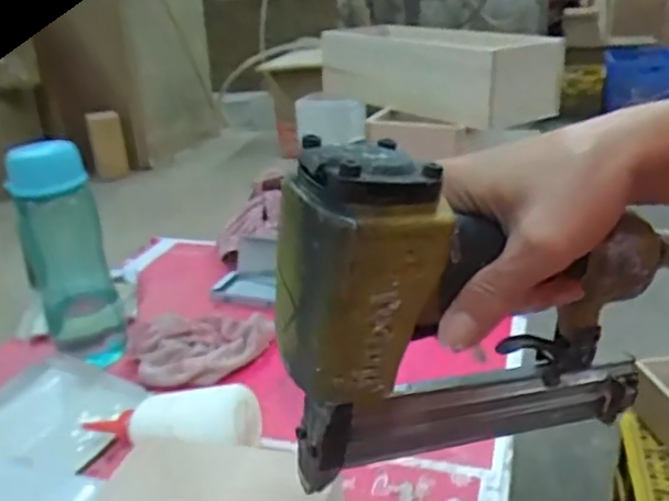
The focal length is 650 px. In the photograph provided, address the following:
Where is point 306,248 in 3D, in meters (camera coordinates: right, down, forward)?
(-0.011, -0.001, 0.250)

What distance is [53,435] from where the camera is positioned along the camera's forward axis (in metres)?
0.57

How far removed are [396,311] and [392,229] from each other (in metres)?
0.04

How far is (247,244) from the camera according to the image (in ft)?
2.85

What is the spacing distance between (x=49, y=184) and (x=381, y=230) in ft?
1.56

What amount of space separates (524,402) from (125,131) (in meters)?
1.21

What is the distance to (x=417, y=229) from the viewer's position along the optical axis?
248mm

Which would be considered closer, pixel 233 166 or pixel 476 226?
pixel 476 226

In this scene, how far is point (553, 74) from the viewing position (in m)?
0.77

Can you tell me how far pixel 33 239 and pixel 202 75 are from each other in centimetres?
118.0

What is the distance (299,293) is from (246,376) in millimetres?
409

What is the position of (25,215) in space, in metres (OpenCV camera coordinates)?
(-0.307, -0.035, 0.644)

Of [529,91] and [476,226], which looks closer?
[476,226]

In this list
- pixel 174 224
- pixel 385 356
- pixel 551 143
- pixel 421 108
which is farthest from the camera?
pixel 174 224

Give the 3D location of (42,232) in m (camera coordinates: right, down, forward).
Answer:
(-0.297, -0.018, 0.658)

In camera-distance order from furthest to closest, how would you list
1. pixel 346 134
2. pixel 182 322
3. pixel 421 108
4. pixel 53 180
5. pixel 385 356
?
1. pixel 346 134
2. pixel 421 108
3. pixel 182 322
4. pixel 53 180
5. pixel 385 356

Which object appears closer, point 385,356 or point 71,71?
point 385,356

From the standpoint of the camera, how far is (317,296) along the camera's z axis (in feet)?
0.82

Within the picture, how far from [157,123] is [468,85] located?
0.95 meters

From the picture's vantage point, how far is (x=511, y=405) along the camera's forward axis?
1.156 feet

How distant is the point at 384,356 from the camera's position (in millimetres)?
268

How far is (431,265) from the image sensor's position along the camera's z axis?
25.9cm

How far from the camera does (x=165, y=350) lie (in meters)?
0.66
